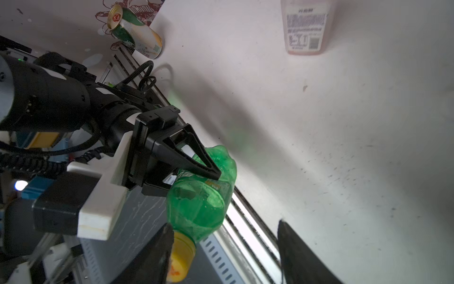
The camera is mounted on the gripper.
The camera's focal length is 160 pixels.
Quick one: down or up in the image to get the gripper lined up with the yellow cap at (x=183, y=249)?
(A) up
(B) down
B
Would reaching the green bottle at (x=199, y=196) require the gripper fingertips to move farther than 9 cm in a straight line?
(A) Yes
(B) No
B
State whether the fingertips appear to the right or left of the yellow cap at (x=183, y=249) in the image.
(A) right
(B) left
A
